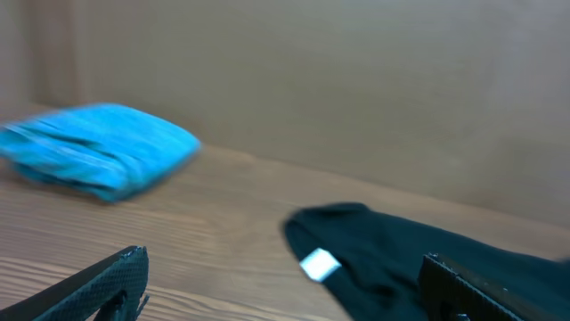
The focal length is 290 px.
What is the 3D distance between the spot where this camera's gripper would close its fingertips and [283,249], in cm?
31.6

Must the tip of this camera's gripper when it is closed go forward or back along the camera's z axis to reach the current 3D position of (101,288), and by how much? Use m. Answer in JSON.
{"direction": "back", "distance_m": 0.022}

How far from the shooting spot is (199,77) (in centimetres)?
58.5

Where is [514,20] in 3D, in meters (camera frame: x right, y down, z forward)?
(0.425, -0.263, 0.533)

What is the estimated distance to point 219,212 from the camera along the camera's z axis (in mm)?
439

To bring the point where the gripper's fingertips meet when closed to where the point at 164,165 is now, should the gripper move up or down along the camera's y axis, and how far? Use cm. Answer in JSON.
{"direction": "up", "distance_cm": 2.7}

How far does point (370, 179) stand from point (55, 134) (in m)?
0.585

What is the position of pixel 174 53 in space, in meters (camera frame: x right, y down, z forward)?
(-0.222, -0.214, 0.569)

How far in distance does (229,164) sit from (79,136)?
0.826ft

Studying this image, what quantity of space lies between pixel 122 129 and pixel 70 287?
0.485m

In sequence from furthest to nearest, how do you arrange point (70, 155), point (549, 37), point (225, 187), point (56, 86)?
1. point (56, 86)
2. point (549, 37)
3. point (225, 187)
4. point (70, 155)

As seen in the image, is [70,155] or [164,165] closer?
[70,155]

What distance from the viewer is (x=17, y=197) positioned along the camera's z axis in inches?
14.55

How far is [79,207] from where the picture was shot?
0.379 metres

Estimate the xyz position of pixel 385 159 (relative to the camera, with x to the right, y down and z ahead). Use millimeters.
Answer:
(219, -5, 643)

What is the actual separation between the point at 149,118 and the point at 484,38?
2.159 ft

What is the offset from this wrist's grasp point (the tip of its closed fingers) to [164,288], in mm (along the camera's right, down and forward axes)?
(-129, 101, 209)

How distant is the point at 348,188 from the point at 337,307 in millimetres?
303

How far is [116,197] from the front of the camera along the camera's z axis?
0.395 m

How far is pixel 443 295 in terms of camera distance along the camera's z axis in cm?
8.2

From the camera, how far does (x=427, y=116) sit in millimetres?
604

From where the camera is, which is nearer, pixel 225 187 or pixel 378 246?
pixel 378 246

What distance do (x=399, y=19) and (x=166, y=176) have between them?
0.507m

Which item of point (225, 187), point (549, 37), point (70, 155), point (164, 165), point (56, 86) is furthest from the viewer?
point (56, 86)

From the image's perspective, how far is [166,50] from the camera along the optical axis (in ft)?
1.865

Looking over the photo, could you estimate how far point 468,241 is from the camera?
18.41 inches

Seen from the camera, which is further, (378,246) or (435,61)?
(435,61)
